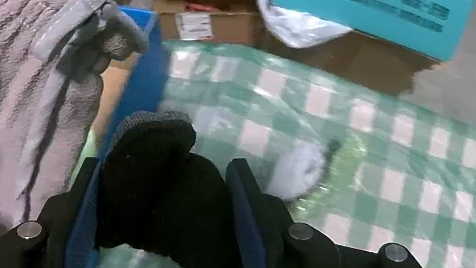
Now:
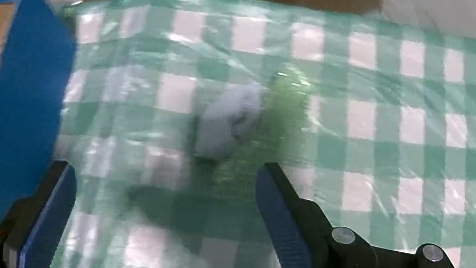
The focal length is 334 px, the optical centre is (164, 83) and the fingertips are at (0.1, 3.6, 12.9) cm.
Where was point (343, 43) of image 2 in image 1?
[389, 121]
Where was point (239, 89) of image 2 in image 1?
[306, 145]
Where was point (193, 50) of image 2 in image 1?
[272, 105]
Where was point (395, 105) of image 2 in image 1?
[420, 179]
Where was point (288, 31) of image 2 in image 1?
[349, 104]
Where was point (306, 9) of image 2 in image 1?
[362, 87]
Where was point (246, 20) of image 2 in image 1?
[318, 88]
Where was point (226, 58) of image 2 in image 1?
[297, 116]
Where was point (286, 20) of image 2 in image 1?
[348, 94]
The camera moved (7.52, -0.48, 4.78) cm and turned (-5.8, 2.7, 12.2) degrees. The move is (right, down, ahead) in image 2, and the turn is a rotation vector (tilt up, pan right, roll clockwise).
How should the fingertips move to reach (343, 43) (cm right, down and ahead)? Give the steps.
Same point in image 1: (389, 121)
Lens distortion: too large to triangulate
Estimated depth ≈ 29.3 cm
Right of the camera ≈ 17.6 cm
Down from the camera ≈ -4.0 cm
Offset = (right, down, depth) - fingertips = (17.6, -4.0, 29.3) - (0.1, 3.6, 12.9) = (17.5, -7.6, 16.4) cm
If I closed now, would that point be between the fingertips? no
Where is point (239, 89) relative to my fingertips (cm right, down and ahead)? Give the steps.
Same point in image 1: (306, 145)
Lens distortion: too large to triangulate
Estimated depth ≈ 26.8 cm
Right of the camera = (x - centre x) * depth / focal length = (239 - 164) * 26.8 / 334 = 6.0 cm
Down from the camera = (y - centre y) * depth / focal length = (89 - 83) * 26.8 / 334 = 0.5 cm
Offset = (right, down, depth) - fingertips = (6.0, 0.5, 26.8) - (0.1, 3.6, 12.9) = (5.9, -3.1, 13.9) cm
If I closed now, would that point be between the fingertips? no
